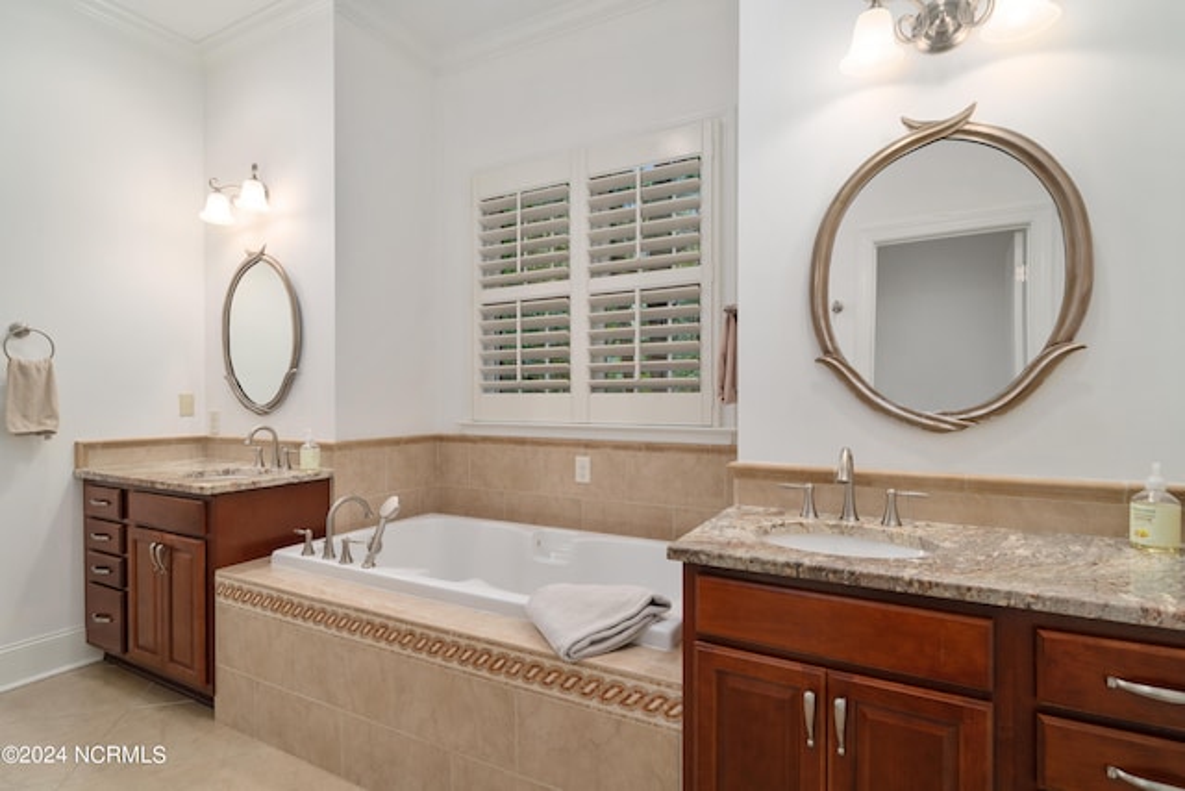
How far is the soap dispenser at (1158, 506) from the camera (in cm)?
138.3
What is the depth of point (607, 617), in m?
1.675
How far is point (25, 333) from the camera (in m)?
2.615
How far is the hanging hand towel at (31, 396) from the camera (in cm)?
259.6
